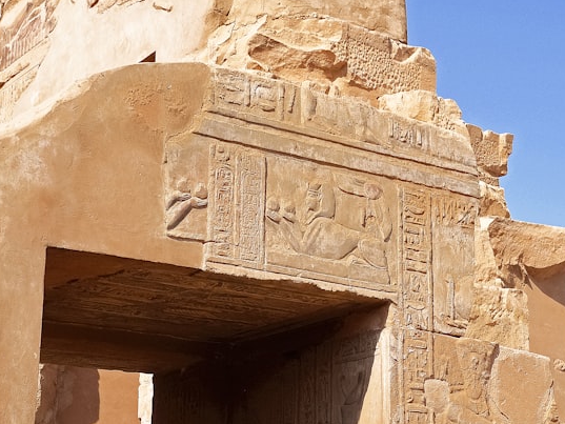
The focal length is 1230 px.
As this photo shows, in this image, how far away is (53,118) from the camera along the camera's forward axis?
435cm

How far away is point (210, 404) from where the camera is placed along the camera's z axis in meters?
6.14

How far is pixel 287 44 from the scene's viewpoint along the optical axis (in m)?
5.17

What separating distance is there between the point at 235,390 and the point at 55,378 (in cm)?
491

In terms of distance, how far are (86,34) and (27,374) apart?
2.37 metres

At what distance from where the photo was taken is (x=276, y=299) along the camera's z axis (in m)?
5.02

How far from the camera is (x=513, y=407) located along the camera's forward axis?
5261 mm

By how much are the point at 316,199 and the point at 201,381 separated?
1.74m

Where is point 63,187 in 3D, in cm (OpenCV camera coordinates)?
(-75, -8, 429)

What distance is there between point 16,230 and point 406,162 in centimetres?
177

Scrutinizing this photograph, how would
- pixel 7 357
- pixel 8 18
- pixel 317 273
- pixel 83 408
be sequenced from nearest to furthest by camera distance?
1. pixel 7 357
2. pixel 317 273
3. pixel 8 18
4. pixel 83 408

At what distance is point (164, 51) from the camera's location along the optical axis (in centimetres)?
550

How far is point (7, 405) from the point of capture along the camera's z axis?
4.02 meters

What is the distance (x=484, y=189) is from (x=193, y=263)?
116 inches

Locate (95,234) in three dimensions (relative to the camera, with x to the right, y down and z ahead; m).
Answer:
(-0.65, 0.08, 4.32)

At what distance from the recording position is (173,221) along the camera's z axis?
14.7 feet

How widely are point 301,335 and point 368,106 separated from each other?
110cm

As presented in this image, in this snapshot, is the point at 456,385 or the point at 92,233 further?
the point at 456,385

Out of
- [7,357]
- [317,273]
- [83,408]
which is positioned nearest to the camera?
[7,357]

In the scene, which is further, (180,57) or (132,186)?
(180,57)

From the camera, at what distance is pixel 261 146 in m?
4.79

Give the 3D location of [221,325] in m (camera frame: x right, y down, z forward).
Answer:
(-0.28, 0.52, 5.65)

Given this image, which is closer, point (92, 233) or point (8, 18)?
point (92, 233)
